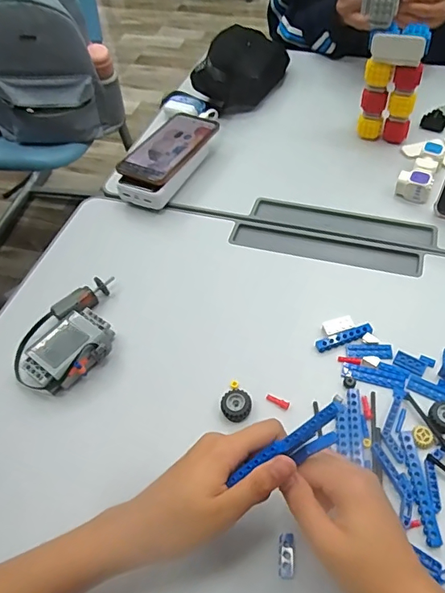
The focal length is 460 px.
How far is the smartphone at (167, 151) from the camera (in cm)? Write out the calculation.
Opposite edges: (199, 116), (134, 182)
Physical span across the line of sight ≈ 13.1 cm
Span in pixels = √((199 − 134)² + (182 − 116)²) = 93 px
Depth = focal length × physical span / span in pixels = 460 × 13.1 / 93 = 64.8 cm
